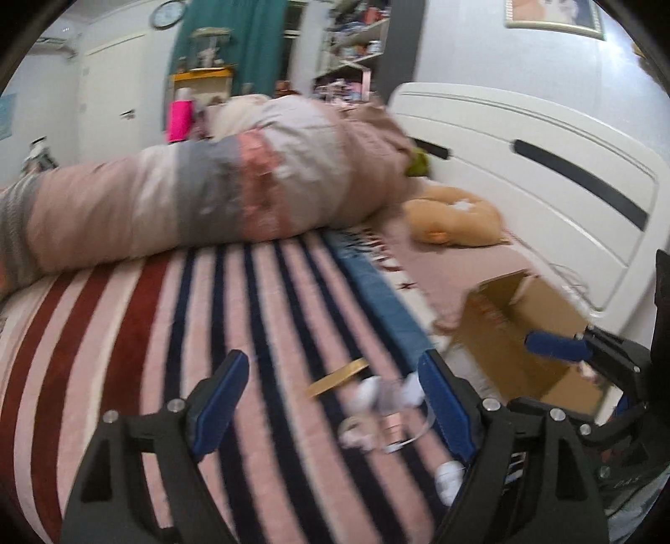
[request] Going by depth from the camera, is the spot at pixel [552, 309] the nearer one relative to the spot at pixel [398, 268]? True or false?
[reply] True.
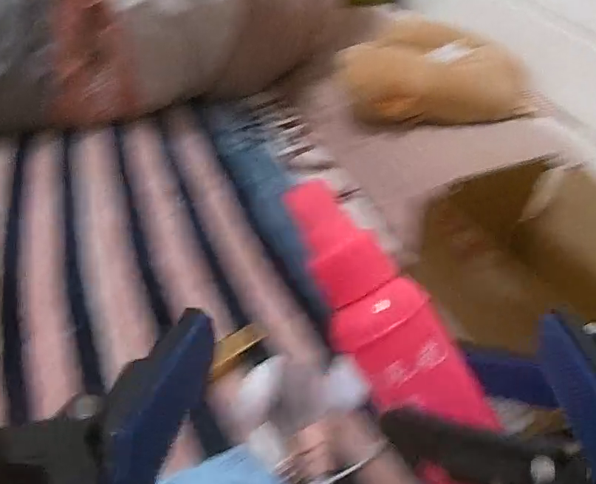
[request] Going by depth from the camera, is the spot at pixel [39, 117] the nearer one relative to the spot at pixel [286, 466]? True or false?
[reply] False.
